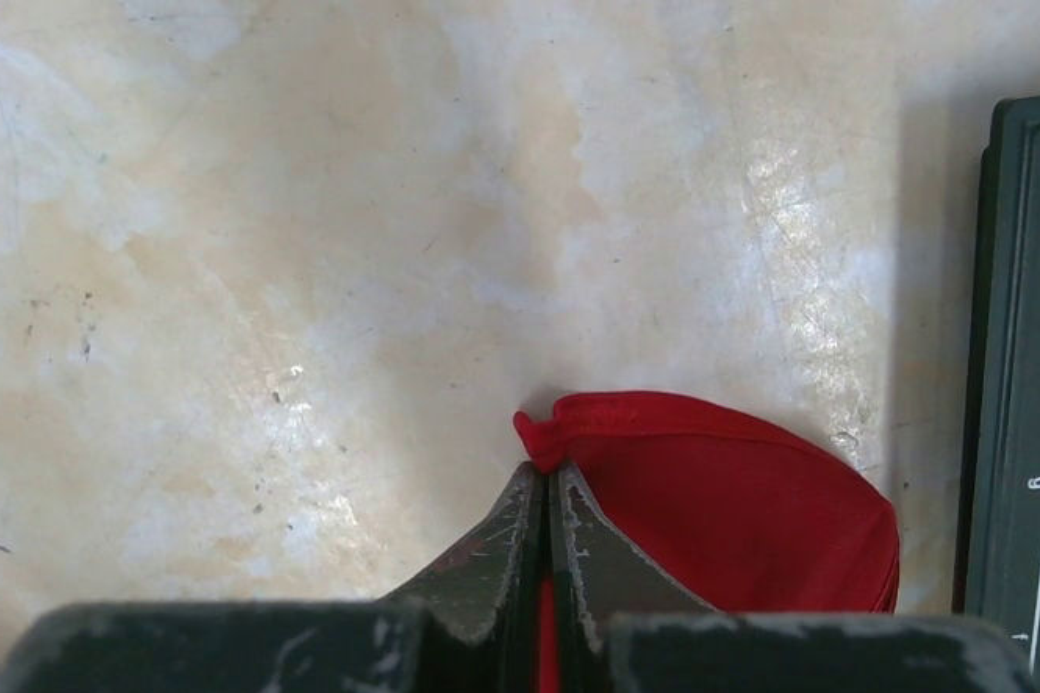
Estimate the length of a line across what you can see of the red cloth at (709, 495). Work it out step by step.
True size ≈ 8.9 cm
Opposite edges: (552, 411), (895, 596)
Size in the image = √((895 - 552)² + (596 - 411)²) = 390 px
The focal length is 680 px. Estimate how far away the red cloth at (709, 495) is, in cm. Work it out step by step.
Depth = focal length · true size / size in the image = 680 · 8.9 / 390 = 15.5 cm
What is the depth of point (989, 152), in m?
0.112
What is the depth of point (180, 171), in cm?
13.2
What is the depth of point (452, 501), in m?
0.154
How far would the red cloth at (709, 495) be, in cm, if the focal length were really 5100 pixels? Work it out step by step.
Depth = focal length · true size / size in the image = 5100 · 8.9 / 390 = 116.4 cm
